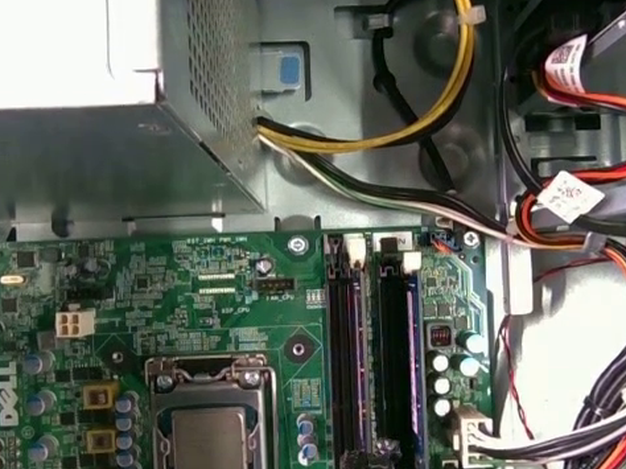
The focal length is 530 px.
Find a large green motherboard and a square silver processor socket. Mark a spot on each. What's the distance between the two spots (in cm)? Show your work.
Large green motherboard: at (130, 391), depth: about 21.5 cm
Square silver processor socket: at (209, 435), depth: about 21.1 cm
Gap across the image: about 3.8 cm
Depth gap = 21.5 - 21.1 = 0.4 cm
Total distance = sqrt(gap across the image^2 + depth gap^2) = sqrt(3.8^2 + 0.4^2) = 3.8 cm
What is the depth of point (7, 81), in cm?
7.6
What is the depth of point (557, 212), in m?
0.161
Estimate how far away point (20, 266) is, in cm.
21.4
